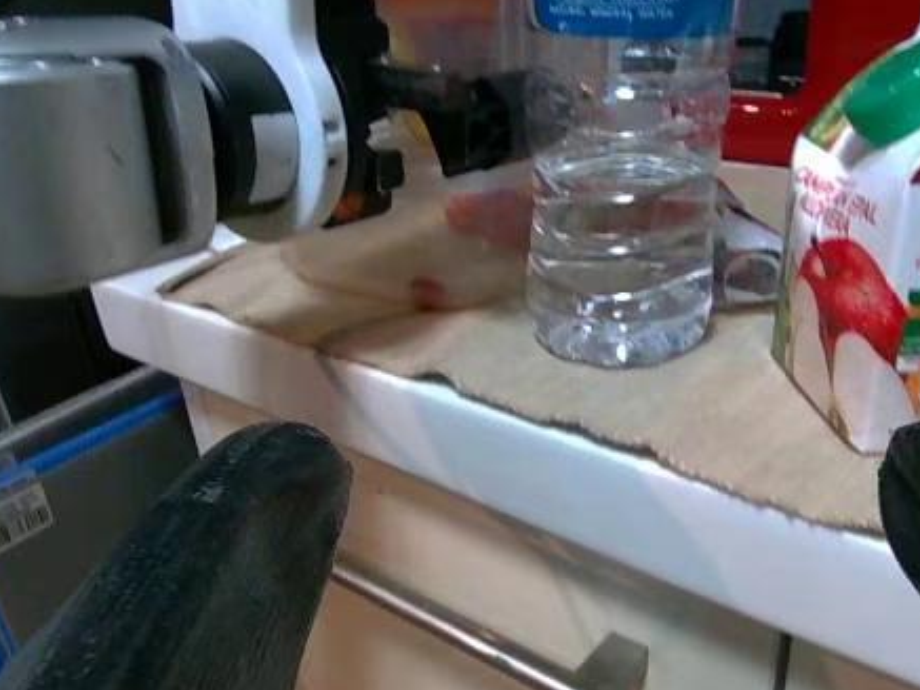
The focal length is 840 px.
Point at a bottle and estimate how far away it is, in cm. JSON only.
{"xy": [626, 160], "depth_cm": 24.3}
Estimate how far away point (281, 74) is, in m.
0.225
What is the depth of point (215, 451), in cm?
8.6
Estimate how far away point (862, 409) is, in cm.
21.4
